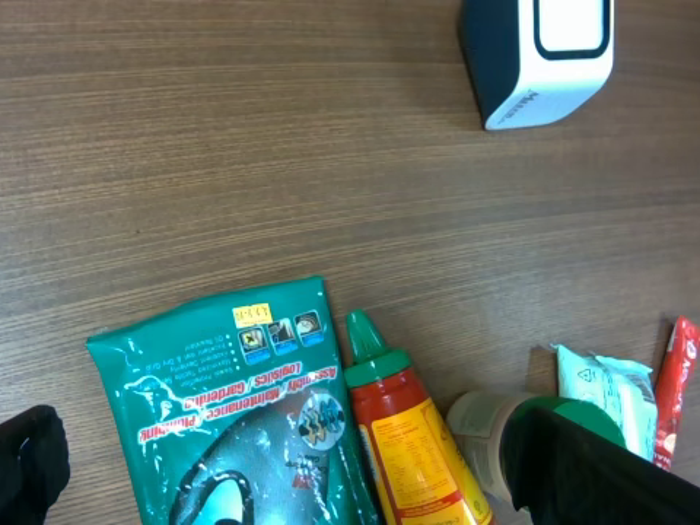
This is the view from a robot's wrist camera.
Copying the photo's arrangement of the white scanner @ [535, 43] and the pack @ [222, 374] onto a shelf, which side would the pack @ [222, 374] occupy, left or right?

left

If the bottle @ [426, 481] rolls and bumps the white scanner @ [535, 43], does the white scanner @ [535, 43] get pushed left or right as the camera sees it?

right

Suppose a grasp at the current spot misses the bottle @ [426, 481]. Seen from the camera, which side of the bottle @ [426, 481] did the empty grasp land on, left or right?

left

